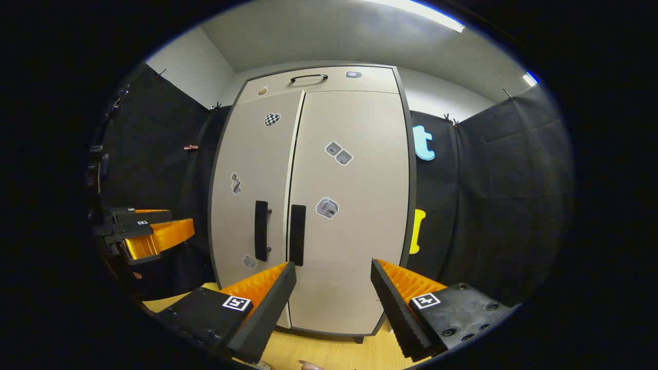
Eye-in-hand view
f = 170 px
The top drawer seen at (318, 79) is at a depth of 380 millimeters.
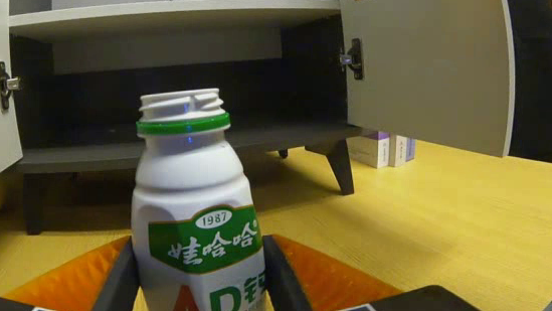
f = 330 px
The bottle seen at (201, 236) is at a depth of 109 millimeters.
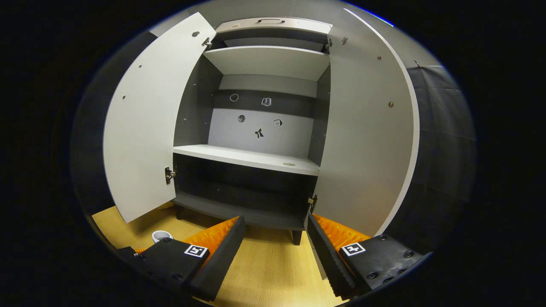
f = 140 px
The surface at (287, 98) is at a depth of 570 millimeters.
